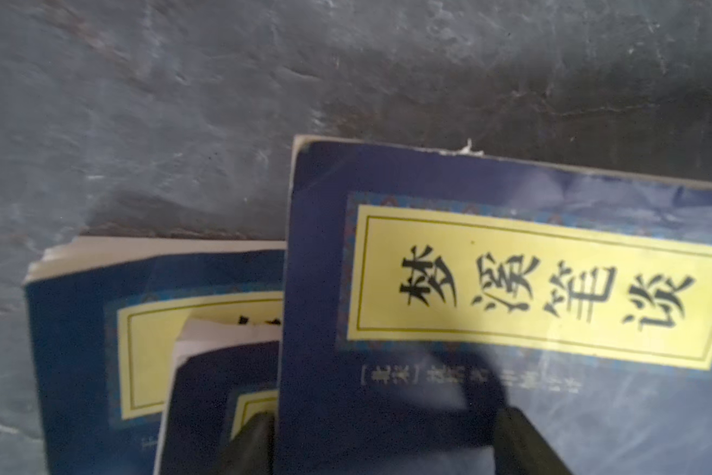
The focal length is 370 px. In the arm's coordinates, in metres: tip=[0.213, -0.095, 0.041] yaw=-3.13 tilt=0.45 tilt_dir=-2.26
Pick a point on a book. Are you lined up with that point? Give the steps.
Book: pixel (672, 314)
Where the gripper would land: (376, 437)
Error right in the image ≈ 0.072 m
Error up in the image ≈ 0.029 m
Image right, in the arm's axes = (cos(yaw), sin(yaw)) = (cos(-3.13), sin(-3.13)) = (-1.000, -0.012)
Image up, in the arm's axes = (-sin(yaw), cos(yaw)) = (0.012, -1.000)
Move = error right × image right + error up × image up = 0.072 × (-1.000, -0.012) + 0.029 × (0.012, -1.000) = (-0.072, -0.030) m
Target = tip + move = (0.213, -0.095) + (-0.072, -0.030) = (0.141, -0.125) m
Length of the move = √((-0.072)² + (-0.030)²) = 0.078 m
Lined up (within 0.02 m)? 0.078 ≥ 0.02, so no
